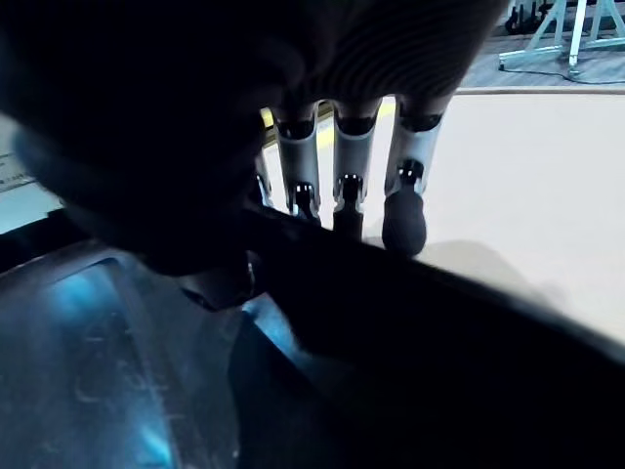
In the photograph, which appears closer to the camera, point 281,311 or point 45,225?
point 281,311

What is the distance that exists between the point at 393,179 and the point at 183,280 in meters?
0.083

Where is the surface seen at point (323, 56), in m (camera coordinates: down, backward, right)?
(-0.041, -0.065, 0.005)

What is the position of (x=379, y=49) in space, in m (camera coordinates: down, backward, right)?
(-0.044, -0.068, 0.018)

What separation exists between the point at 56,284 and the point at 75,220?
15.4 centimetres

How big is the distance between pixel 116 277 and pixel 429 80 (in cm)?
17.2

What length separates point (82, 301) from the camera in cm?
16.2

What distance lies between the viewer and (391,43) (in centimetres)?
6.6

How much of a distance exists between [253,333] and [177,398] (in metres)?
0.033

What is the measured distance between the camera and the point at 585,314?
3.46 inches

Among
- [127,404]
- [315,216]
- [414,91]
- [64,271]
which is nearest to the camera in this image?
[414,91]

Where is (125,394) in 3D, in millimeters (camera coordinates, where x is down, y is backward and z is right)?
(52, -112, -62)

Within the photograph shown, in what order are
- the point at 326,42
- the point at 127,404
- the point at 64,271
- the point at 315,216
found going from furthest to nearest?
the point at 64,271, the point at 315,216, the point at 127,404, the point at 326,42

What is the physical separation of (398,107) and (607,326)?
8.6 cm

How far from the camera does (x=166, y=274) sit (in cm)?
8.0

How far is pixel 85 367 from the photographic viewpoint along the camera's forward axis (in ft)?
0.415

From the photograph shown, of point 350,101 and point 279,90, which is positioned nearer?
point 279,90

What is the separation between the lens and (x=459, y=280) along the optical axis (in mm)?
105

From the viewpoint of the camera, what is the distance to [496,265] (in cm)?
11.0

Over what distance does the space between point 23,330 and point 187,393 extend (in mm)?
123

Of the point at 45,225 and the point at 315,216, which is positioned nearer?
the point at 315,216

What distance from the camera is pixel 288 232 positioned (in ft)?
0.391

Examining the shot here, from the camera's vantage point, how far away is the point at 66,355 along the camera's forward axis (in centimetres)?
13.5
